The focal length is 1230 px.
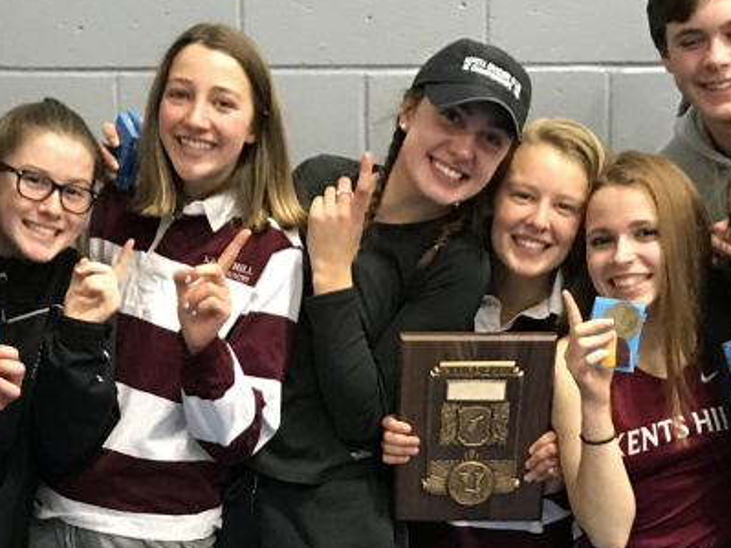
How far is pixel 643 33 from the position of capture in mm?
2861

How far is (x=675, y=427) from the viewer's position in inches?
95.1

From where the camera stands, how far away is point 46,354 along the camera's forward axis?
2245 millimetres

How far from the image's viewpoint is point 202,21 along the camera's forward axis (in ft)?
9.05

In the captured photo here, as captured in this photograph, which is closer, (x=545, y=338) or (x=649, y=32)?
(x=545, y=338)

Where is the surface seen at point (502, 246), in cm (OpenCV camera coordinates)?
(27, -5, 248)

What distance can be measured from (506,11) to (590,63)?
226 millimetres

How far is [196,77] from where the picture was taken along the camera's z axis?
2.41 m

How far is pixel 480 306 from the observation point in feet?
8.26

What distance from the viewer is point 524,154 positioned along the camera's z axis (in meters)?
2.49

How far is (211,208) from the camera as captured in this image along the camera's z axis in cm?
243

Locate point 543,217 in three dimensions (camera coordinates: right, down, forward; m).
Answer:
(0.34, -0.11, 2.43)

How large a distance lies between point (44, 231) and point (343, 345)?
0.60 m

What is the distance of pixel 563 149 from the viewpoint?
249 centimetres

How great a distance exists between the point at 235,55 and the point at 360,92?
45 centimetres

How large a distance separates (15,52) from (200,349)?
0.92 meters

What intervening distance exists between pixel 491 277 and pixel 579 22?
679mm

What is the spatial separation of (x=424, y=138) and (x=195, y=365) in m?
0.64

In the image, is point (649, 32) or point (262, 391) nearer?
point (262, 391)

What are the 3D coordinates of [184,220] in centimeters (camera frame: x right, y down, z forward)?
(-36, -10, 244)

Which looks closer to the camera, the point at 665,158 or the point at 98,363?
the point at 98,363
